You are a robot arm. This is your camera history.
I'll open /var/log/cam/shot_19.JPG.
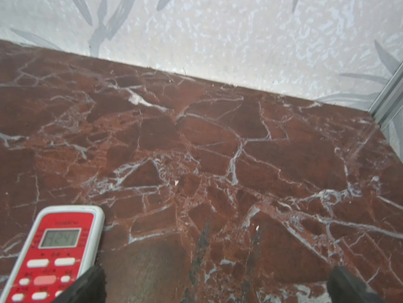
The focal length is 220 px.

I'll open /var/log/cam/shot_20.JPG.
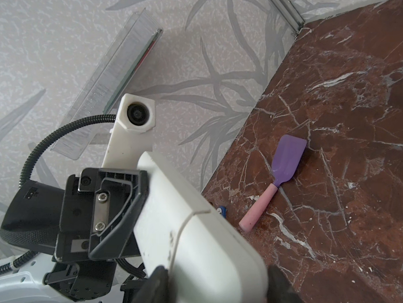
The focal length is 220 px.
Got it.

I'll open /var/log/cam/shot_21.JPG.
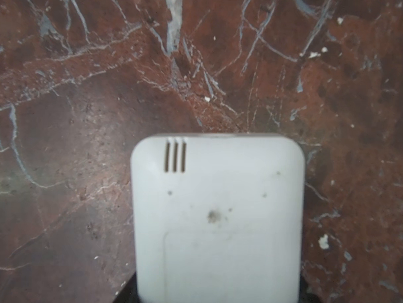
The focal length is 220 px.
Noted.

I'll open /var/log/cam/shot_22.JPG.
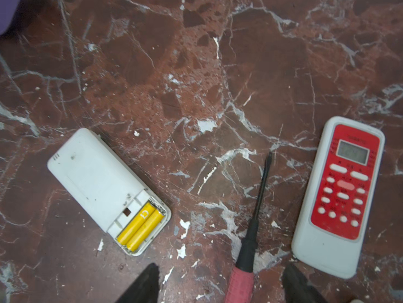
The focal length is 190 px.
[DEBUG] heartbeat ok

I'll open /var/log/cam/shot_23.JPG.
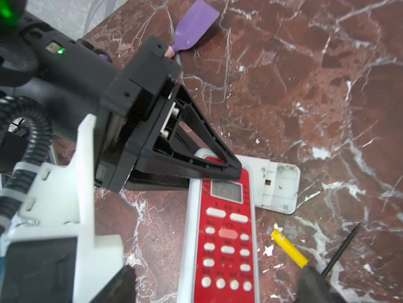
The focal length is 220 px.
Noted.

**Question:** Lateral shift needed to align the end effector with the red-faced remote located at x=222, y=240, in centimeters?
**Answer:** 0.7 to the right

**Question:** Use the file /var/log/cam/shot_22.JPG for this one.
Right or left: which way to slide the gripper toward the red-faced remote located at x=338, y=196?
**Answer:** right

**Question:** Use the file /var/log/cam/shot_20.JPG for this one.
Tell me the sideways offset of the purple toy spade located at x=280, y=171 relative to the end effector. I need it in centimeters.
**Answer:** 13.6 to the right

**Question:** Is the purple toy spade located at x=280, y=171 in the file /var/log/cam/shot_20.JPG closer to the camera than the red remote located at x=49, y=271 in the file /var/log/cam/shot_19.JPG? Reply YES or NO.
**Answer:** NO

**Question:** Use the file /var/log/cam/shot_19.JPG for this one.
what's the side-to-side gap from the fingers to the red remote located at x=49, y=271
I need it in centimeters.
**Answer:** 12.3 to the left

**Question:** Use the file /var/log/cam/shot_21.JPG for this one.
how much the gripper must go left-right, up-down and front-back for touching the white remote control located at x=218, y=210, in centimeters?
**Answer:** 0.2 to the right, 4.3 up, 1.0 back

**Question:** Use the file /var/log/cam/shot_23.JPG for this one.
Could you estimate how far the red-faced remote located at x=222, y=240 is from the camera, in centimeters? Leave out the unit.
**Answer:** 14.7

